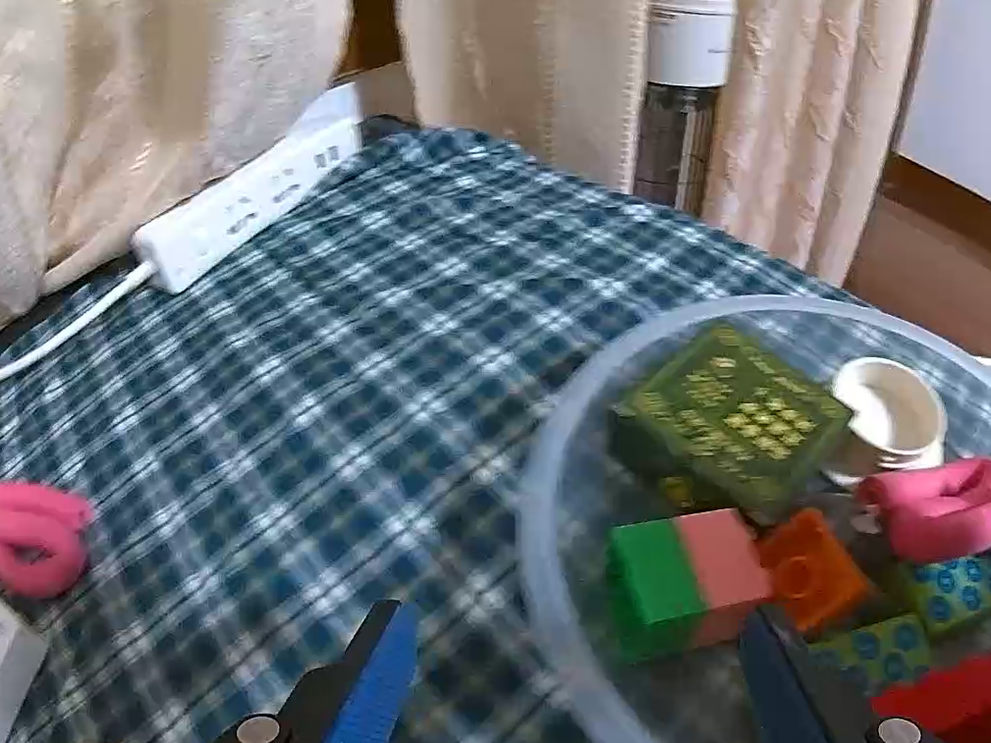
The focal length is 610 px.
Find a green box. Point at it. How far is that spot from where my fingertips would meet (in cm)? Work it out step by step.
Where the fingertips would meet: at (573, 607), depth ≈ 13.1 cm
Green box: at (728, 426), depth ≈ 19.6 cm
Ahead = object depth - fingertip depth = 19.6 - 13.1 = 6.5 cm
Right of the fingertips ≈ 5.1 cm
Down from the fingertips ≈ -4.3 cm
Total distance = √(ahead² + right² + down²) = √(6.5² + 5.1² + (-4.3)²) = 9.3 cm
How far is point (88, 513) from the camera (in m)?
0.199
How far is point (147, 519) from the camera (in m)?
0.206
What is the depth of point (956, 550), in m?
0.175
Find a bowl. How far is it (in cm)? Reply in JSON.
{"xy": [673, 722], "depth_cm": 16.8}
